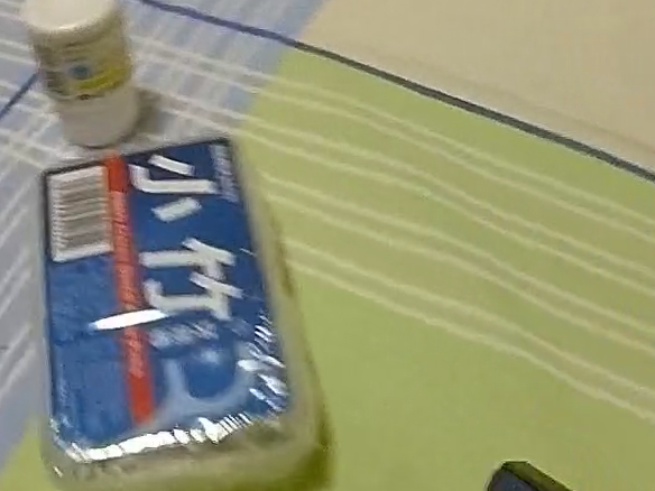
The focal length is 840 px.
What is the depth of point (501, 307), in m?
0.199
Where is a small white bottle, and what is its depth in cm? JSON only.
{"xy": [73, 21], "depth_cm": 20.7}
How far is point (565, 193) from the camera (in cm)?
21.6
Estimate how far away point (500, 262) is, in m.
0.206
